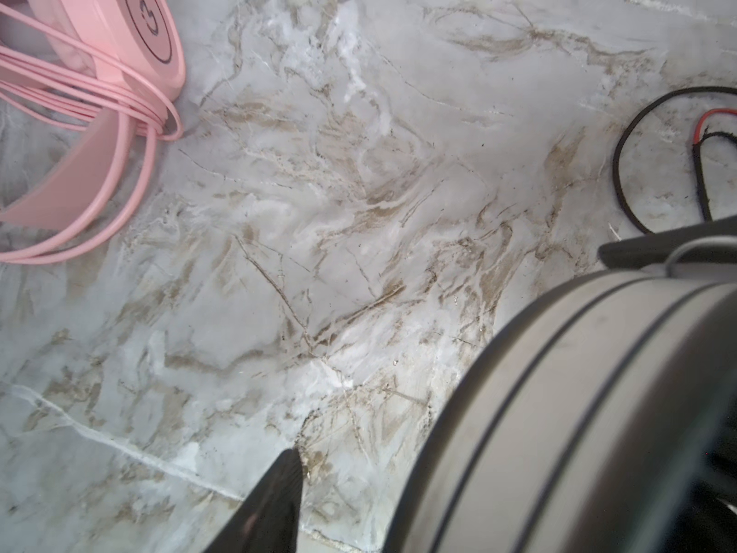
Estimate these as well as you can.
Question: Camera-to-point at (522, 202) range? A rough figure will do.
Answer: 10 inches

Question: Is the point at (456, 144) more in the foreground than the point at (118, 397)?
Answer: no

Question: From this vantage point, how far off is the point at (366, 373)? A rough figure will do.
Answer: 9 inches

